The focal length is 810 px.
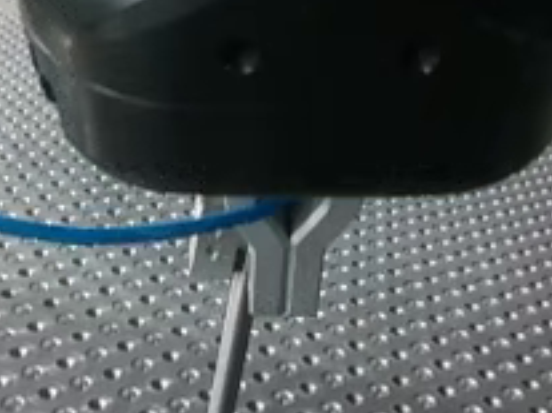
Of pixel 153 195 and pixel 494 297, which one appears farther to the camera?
pixel 153 195

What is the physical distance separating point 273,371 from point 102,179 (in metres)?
0.194

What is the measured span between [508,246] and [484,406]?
0.579ft

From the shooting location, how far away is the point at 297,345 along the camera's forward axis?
14.66 inches

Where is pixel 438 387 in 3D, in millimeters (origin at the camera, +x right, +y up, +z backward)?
(72, -80, -361)

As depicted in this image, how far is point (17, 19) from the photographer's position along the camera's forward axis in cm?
76.9

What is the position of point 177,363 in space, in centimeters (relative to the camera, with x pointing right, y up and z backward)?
(-4.2, -6.7, -33.9)

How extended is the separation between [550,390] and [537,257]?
0.466 feet

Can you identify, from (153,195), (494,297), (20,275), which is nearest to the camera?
(20,275)

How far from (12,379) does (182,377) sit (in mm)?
69

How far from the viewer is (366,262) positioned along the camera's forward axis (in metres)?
0.455

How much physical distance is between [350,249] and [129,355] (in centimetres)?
17.0

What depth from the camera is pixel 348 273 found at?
43.9cm

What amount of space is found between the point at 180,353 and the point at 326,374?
6.5cm

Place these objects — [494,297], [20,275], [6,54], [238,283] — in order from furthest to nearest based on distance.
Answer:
1. [6,54]
2. [494,297]
3. [20,275]
4. [238,283]

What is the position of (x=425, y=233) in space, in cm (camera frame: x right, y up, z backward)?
(9.2, -1.7, -50.6)

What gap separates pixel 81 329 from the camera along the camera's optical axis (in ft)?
1.142

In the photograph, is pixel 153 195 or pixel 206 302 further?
pixel 153 195

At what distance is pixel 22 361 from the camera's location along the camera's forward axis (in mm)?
320

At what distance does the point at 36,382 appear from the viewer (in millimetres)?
311

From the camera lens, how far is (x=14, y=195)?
1.468 feet

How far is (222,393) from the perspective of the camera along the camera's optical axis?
0.759ft
